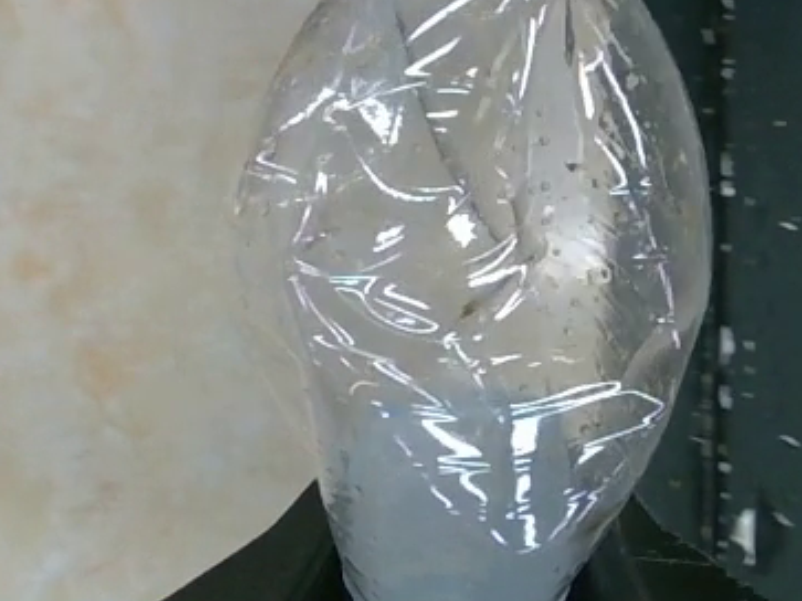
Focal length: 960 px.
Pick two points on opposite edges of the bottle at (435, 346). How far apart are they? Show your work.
Actual size: about 4.3 cm
Edges: (286, 346), (692, 346)
Size in the image = 692 - 286 = 406 px
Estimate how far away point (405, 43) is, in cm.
9.4
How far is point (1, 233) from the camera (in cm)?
34.5
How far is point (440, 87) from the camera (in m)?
0.093
